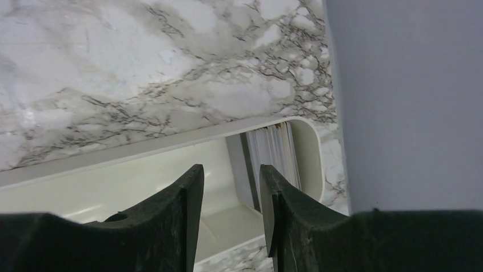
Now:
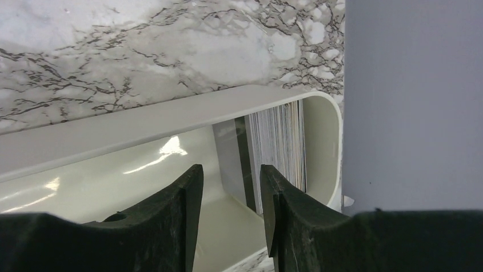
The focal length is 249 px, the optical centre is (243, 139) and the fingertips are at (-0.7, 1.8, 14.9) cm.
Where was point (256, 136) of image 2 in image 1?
[256, 149]
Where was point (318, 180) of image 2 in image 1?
[309, 185]
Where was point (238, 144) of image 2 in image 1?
[245, 158]
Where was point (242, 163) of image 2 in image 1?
[248, 172]
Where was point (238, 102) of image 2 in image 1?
[240, 125]
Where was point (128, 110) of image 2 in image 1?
[167, 136]
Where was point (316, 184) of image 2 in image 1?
[308, 189]
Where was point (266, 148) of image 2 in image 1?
[264, 159]
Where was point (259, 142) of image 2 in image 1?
[258, 154]
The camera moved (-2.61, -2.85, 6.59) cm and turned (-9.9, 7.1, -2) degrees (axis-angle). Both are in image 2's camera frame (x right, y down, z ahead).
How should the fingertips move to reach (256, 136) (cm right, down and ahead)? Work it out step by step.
Same point in image 1: (256, 149)
Lens distortion: small
Corrected for the turn = (256, 149) rotated by (9.9, -7.1, 2) degrees = (225, 106)
Parallax in x = 225 - 256 = -31 px
Pixels from centre = 225 - 243 = -18 px
Depth = (focal length * move right - pixels from centre * move ahead) / parallax = (249 * (-2.61) - (-18) * 6.59) / (-31) = (-649.89 - (-118.62)) / (-31) = -531.27 / (-31) = 17.1 cm
Right of the camera = (x - centre x) * depth / focal length = (256 - 243) * 17.1 / 249 = 0.9 cm
Down from the camera = (y - centre y) * depth / focal length = (136 - 139) * 17.1 / 249 = -0.2 cm
From the fingertips = (right, down, depth) - fingertips = (0.9, -0.2, 17.1) - (-0.7, 1.8, 14.9) = (1.6, -2.0, 2.2) cm
Between the fingers? no
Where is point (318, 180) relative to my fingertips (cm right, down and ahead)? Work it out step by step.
Same point in image 1: (309, 185)
Lens distortion: small
Corrected for the turn = (309, 185) rotated by (9.9, -7.1, 2) degrees = (275, 142)
Parallax in x = 275 - 318 = -43 px
Pixels from centre = 275 - 243 = 32 px
Depth = (focal length * move right - pixels from centre * move ahead) / parallax = (249 * (-2.61) - 32 * 6.59) / (-43) = (-649.89 - 210.88) / (-43) = -860.77 / (-43) = 20.0 cm
Right of the camera = (x - centre x) * depth / focal length = (318 - 243) * 20.0 / 249 = 6.0 cm
Down from the camera = (y - centre y) * depth / focal length = (180 - 139) * 20.0 / 249 = 3.3 cm
From the fingertips = (right, down, depth) - fingertips = (6.0, 3.3, 20.0) - (-0.7, 1.8, 14.9) = (6.7, 1.5, 5.1) cm
Between the fingers? no
